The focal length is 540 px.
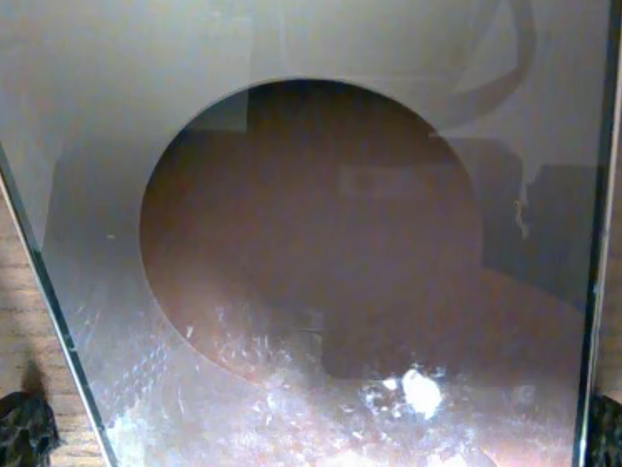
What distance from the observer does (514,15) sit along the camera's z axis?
6.6cm

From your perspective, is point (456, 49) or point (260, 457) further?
point (260, 457)

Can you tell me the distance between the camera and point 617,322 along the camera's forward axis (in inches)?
3.34

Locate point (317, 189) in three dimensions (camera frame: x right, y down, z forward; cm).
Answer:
(0.1, -0.6, 7.5)

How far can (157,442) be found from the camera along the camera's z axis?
9.4cm

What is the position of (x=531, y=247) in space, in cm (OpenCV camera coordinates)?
(3.2, 0.2, 7.9)

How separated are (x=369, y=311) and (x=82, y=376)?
49mm

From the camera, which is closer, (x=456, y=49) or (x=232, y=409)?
(x=456, y=49)

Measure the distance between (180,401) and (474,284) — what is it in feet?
0.168

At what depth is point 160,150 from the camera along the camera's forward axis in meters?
0.074

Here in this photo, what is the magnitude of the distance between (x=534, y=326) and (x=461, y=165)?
0.029m

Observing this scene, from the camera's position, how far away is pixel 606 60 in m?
0.069

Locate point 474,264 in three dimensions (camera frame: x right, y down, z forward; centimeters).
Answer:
(2.4, 0.5, 7.9)

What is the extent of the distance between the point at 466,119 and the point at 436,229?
1.6 cm

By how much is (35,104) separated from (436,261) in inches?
2.33

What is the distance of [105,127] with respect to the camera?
72 millimetres

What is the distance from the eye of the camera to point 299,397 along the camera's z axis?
8.9 centimetres

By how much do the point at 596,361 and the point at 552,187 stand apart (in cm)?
3.3

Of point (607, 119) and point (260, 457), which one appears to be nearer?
point (607, 119)

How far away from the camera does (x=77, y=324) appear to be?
0.085 metres

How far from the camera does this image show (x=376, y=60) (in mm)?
69
